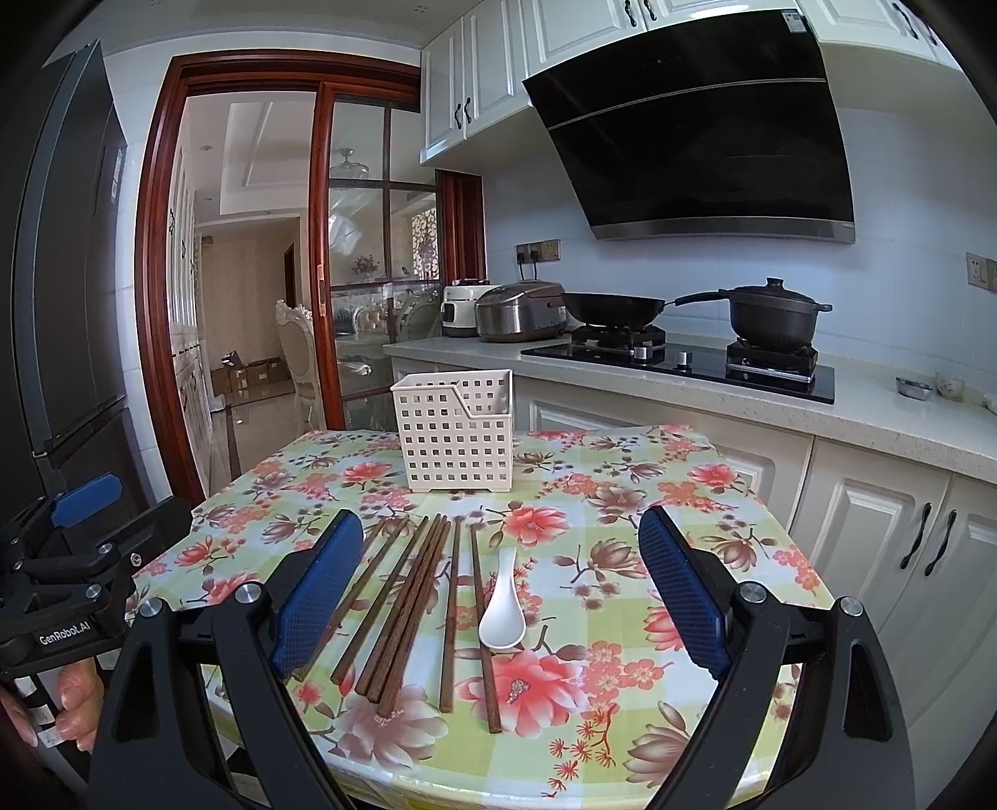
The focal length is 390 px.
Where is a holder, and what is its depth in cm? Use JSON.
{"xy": [454, 429], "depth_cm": 47.4}
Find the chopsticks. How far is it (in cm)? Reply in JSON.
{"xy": [410, 591], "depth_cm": 31.6}
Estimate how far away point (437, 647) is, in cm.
25.7
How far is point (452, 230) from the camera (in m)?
1.76
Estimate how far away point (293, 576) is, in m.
0.08
